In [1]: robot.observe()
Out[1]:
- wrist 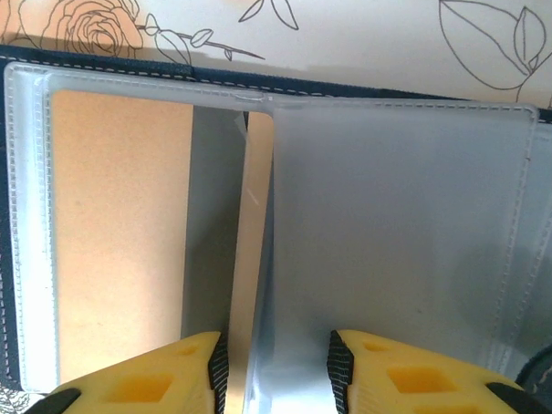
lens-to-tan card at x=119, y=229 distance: 91 mm
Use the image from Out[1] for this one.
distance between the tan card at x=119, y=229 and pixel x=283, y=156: 46 mm
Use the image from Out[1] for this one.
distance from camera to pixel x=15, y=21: 94 mm
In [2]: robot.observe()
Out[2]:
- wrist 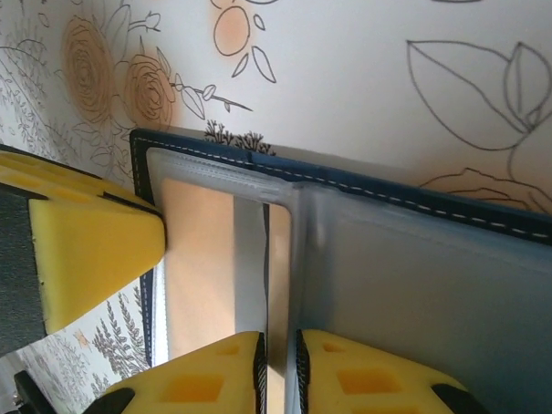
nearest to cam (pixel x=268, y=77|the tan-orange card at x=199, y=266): pixel x=268, y=77
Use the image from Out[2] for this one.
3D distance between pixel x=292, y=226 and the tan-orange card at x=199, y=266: 43 mm
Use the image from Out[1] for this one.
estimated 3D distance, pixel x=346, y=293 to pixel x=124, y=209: 59 mm
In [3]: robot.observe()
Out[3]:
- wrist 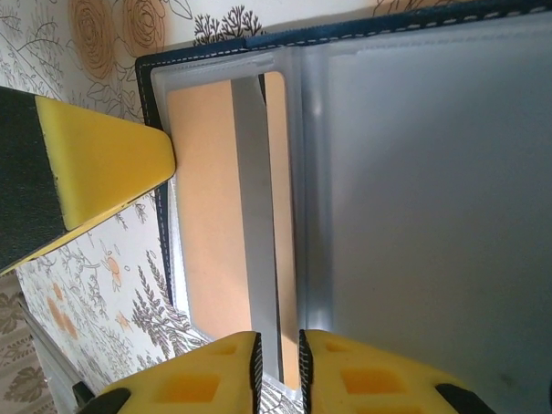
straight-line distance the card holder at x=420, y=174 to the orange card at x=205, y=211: 64 mm
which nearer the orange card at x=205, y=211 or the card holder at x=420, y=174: the card holder
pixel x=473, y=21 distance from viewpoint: 61 mm
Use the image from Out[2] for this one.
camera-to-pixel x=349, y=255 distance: 82 mm
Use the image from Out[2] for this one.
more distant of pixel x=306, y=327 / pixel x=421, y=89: pixel x=306, y=327
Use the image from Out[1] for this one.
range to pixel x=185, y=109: 82 mm
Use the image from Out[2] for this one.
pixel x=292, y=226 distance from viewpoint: 87 mm
